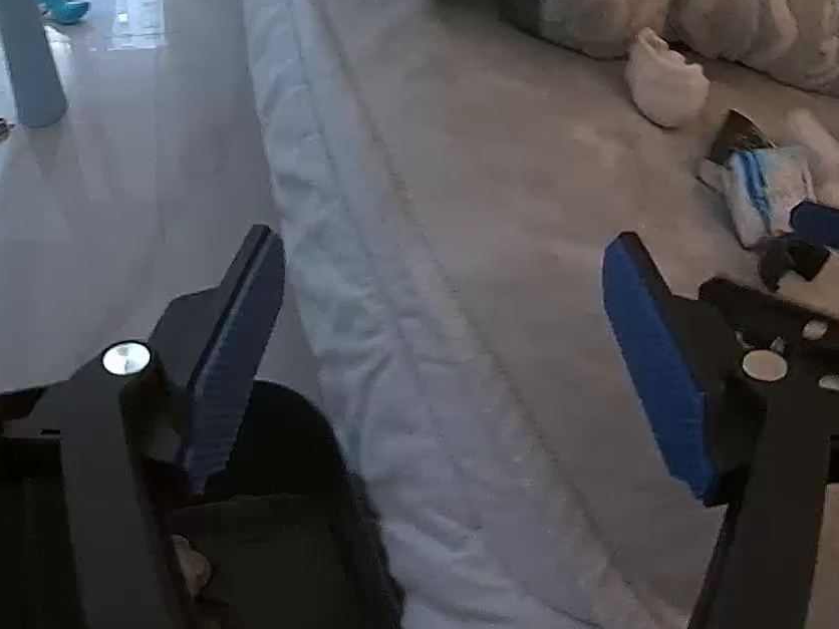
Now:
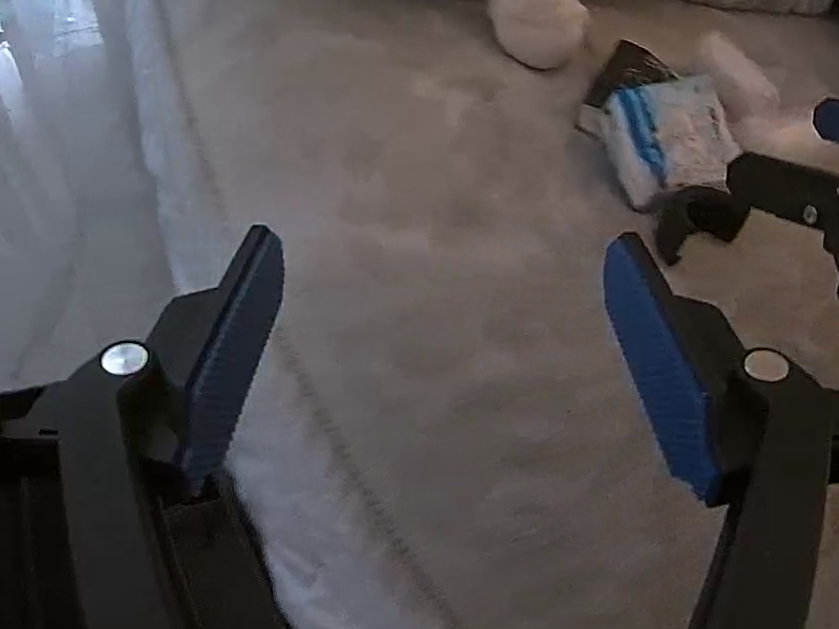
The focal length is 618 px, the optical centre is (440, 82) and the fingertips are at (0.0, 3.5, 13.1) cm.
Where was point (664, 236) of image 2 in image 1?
[767, 270]
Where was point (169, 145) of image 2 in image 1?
[335, 157]
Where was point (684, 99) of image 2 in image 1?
[784, 164]
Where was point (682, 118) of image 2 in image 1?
[783, 179]
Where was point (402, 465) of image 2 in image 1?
[584, 432]
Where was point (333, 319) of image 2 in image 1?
[524, 312]
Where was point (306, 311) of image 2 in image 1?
[498, 306]
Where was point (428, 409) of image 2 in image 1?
[601, 387]
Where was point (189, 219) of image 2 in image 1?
[359, 224]
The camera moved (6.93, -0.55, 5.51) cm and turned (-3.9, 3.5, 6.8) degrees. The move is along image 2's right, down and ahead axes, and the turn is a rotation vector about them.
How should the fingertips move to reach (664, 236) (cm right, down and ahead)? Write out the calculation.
Match in image 1: (767, 270)
Lens distortion: too large to triangulate
Estimated depth ≈ 23.5 cm
Right of the camera ≈ 9.1 cm
Down from the camera ≈ 6.3 cm
Offset = (right, down, depth) - fingertips = (9.1, 6.3, 23.5) - (0.0, 3.5, 13.1) = (9.1, 2.8, 10.4) cm
Between the fingers? no
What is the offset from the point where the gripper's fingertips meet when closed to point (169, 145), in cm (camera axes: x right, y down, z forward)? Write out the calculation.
Match in image 1: (335, 157)
Lens distortion: too large to triangulate
Estimated depth ≈ 28.9 cm
Right of the camera ≈ -13.7 cm
Down from the camera ≈ 3.2 cm
Offset = (right, down, depth) - fingertips = (-13.7, 3.2, 28.9) - (0.0, 3.5, 13.1) = (-13.7, -0.3, 15.8) cm
Between the fingers? no
